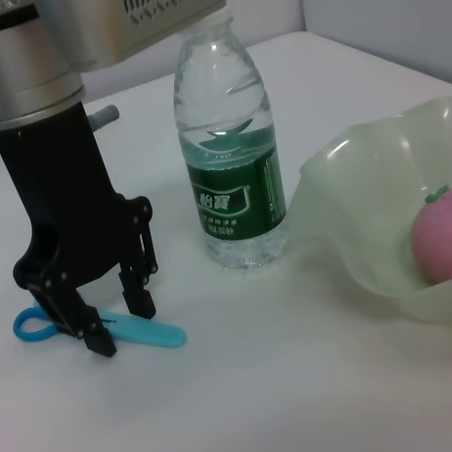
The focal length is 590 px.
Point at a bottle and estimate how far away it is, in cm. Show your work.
Position in the image: (224, 122)
Endpoints: (182, 148), (274, 130)
Span in the image = √((274 − 182)² + (148 − 130)²) = 94 px
Real span ≈ 5.7 cm
Depth = focal length × real span ÷ span in the image = 590 × 5.7 ÷ 94 = 35.8 cm
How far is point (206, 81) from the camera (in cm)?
33.8
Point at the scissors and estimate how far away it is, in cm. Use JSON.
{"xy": [126, 328], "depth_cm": 36.8}
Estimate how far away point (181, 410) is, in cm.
31.7
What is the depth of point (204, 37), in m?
0.328
